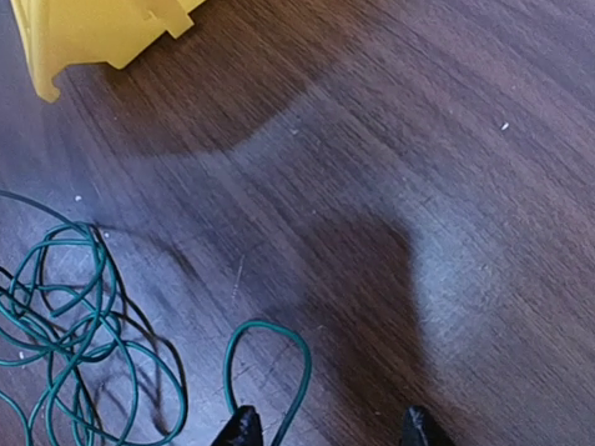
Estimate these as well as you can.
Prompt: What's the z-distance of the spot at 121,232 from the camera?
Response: roughly 0.150 m

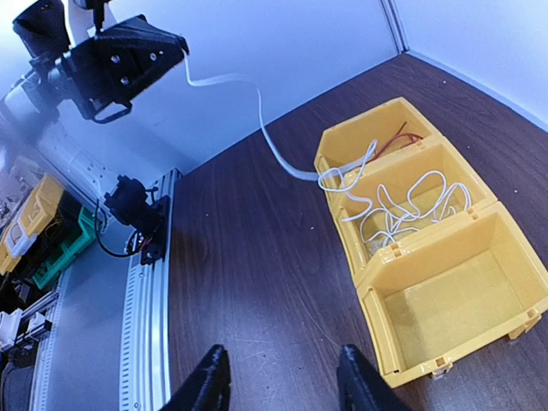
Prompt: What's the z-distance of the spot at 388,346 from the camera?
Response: roughly 0.247 m

